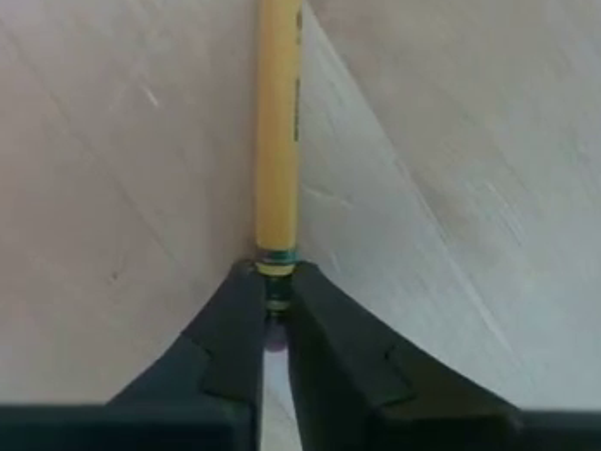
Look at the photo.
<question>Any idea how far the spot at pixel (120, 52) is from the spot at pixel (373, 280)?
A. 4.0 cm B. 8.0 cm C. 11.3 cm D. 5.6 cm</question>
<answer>D</answer>
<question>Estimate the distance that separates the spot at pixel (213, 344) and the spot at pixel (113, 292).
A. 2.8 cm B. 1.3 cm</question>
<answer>A</answer>
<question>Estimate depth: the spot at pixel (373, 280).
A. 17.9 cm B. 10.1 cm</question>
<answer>B</answer>
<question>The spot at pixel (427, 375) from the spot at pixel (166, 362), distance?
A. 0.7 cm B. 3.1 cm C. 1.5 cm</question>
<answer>B</answer>
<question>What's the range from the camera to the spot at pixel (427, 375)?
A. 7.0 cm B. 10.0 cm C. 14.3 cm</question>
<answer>A</answer>
